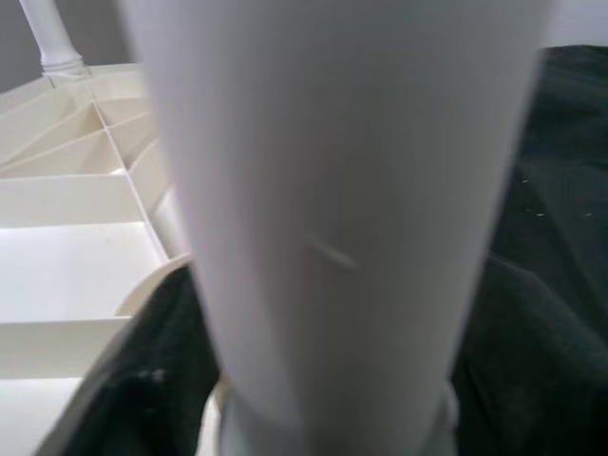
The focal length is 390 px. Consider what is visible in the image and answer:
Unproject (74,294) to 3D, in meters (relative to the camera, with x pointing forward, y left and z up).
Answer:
(0.174, 0.105, -0.032)

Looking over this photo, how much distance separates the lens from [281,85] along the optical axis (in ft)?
0.144

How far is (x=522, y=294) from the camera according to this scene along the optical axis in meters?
0.064

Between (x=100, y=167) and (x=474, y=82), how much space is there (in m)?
0.277

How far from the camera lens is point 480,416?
69 mm

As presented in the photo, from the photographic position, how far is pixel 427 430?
64 millimetres

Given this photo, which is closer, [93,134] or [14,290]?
[14,290]

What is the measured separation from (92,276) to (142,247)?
27mm

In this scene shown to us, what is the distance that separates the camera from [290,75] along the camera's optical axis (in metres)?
0.043

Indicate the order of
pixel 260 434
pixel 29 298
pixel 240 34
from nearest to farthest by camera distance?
pixel 240 34 → pixel 260 434 → pixel 29 298

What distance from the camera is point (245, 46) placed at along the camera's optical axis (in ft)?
0.142

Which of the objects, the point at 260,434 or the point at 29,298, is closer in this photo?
the point at 260,434

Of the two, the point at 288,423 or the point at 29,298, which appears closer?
the point at 288,423

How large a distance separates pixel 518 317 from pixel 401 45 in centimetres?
4.8

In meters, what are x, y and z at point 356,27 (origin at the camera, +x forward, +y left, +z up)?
(0.040, -0.006, 0.021)

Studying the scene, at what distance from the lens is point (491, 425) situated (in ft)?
0.217

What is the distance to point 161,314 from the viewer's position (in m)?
0.062

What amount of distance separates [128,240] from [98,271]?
2.4cm

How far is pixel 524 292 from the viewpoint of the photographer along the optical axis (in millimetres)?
65

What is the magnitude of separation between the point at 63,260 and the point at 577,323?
0.221 meters

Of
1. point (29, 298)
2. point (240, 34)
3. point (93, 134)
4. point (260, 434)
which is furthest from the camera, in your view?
point (93, 134)

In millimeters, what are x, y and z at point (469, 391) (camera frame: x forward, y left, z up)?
(70, -31, -31)
